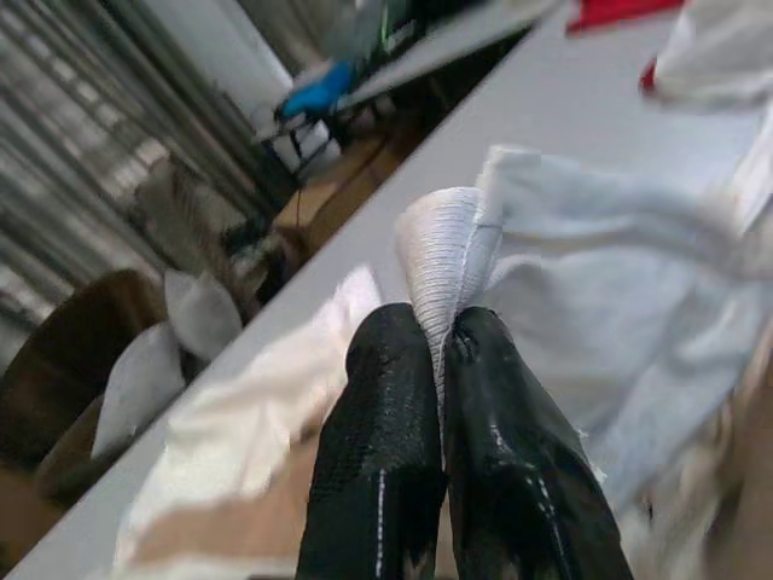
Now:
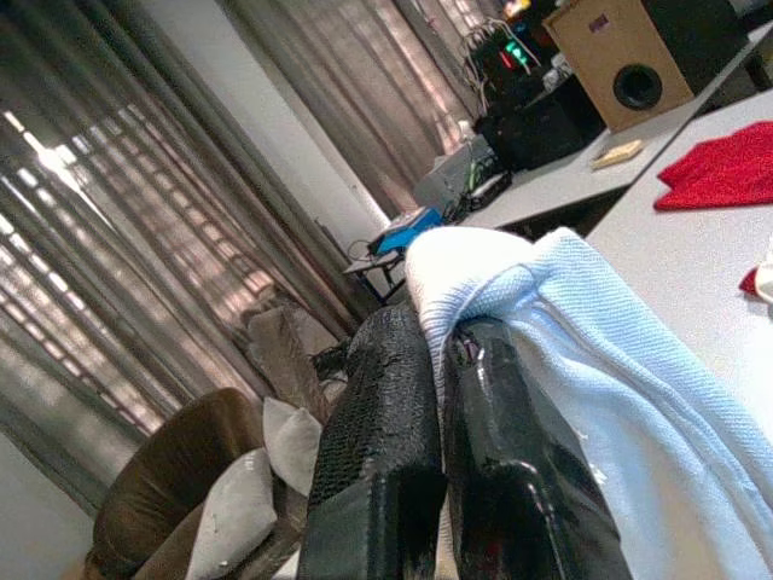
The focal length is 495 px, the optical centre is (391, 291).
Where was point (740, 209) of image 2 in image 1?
[650, 19]
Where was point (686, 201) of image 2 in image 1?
[595, 14]
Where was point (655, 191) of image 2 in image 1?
[564, 14]
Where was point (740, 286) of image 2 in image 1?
[642, 81]
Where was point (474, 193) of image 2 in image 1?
[386, 44]
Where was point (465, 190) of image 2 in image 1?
[377, 41]
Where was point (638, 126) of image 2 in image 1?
out of view
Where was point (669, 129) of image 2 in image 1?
out of view
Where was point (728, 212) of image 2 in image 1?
[638, 23]
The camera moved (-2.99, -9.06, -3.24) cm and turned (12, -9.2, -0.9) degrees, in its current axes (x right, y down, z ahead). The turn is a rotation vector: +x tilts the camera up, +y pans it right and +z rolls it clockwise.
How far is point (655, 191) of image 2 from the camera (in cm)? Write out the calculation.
In image 1: (564, 14)
Lens distortion: small
Corrected for the turn = (564, 14) rotated by (-12, 9.2, 0.9) degrees = (642, 127)
Parallax in y = 127 − 191 = -64 px
Pixels from centre = 127 − 291 = -164 px
Depth = (focal length × move down − pixels from centre × move ahead) ÷ parallax = (495 × (-9.06) − (-164) × (-3.24)) ÷ (-64) = (-4484.7 − 531.36) ÷ (-64) = -5016.06 ÷ (-64) = 78.4 cm
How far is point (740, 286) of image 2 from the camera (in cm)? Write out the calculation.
In image 1: (642, 81)
Lens distortion: small
Corrected for the turn = (642, 81) rotated by (-12, 9.2, 0.9) degrees = (733, 185)
Parallax in y = 185 − 286 = -101 px
Pixels from centre = 185 − 291 = -106 px
Depth = (focal length × move down − pixels from centre × move ahead) ÷ parallax = (495 × (-9.06) − (-106) × (-3.24)) ÷ (-101) = (-4484.7 − 343.44) ÷ (-101) = -4828.14 ÷ (-101) = 47.8 cm
